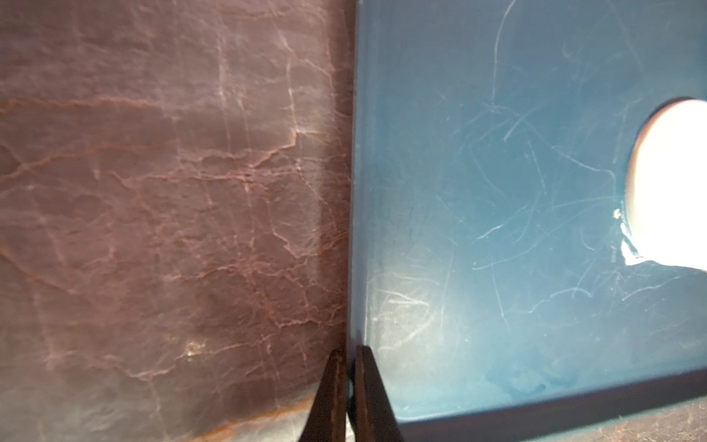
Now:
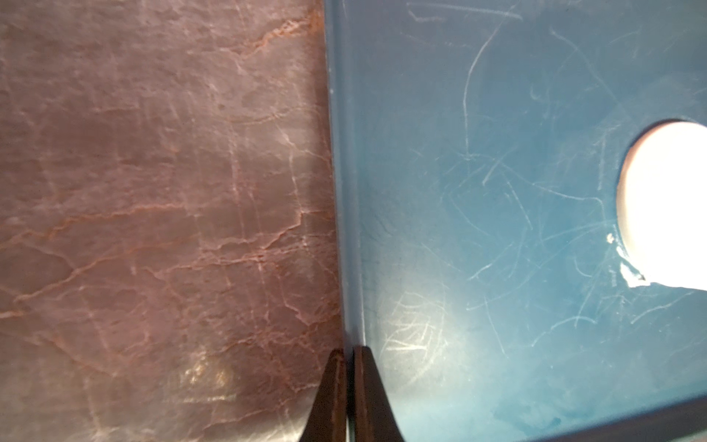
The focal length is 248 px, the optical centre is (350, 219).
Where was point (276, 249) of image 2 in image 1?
[266, 169]
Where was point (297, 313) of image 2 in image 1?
[286, 243]
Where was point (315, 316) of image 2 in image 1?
[305, 249]
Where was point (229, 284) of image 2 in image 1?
[210, 203]
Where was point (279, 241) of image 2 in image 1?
[270, 161]
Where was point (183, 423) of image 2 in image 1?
[153, 351]
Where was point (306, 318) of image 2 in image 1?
[295, 249]
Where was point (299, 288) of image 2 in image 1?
[289, 216]
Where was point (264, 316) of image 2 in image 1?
[249, 243]
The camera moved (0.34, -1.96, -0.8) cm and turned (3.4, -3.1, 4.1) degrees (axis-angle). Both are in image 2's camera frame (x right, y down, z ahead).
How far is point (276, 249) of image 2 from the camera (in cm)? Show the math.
In image 1: (266, 169)
Lens distortion: small
Corrected for the turn = (266, 169) rotated by (-3.4, 3.1, -4.1) degrees = (279, 190)
Parallax in y = 190 - 249 = -59 px
Pixels from centre = 190 - 219 = -29 px
Depth = (focal length * move down - pixels from centre * move ahead) / parallax = (248 * (-1.96) - (-29) * (-0.8)) / (-59) = (-486.08 - 23.2) / (-59) = -509.28 / (-59) = 8.6 cm
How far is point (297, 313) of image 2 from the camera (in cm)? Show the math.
In image 1: (286, 243)
Lens distortion: small
Corrected for the turn = (286, 243) rotated by (-3.4, 3.1, -4.1) degrees = (302, 262)
Parallax in y = 262 - 313 = -51 px
Pixels from centre = 262 - 219 = 43 px
Depth = (focal length * move down - pixels from centre * move ahead) / parallax = (248 * (-1.96) - 43 * (-0.8)) / (-51) = (-486.08 - (-34.4)) / (-51) = -451.68 / (-51) = 8.9 cm
